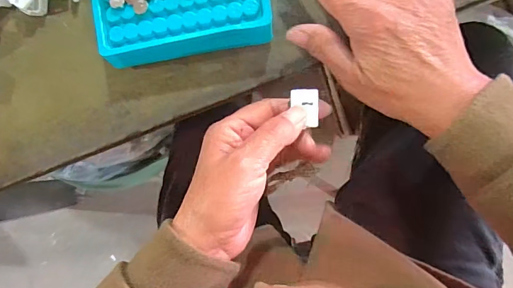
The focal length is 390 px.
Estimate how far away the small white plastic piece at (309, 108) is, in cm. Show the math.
Opposite edges: (307, 89), (308, 128)
Physical span ≈ 2.8 cm
Apparent span = sqrt((308 - 307)^2 + (128 - 89)^2) = 39 px
Distance = focal length * physical span / apparent span = 390 * 2.8 / 39 = 28.0 cm
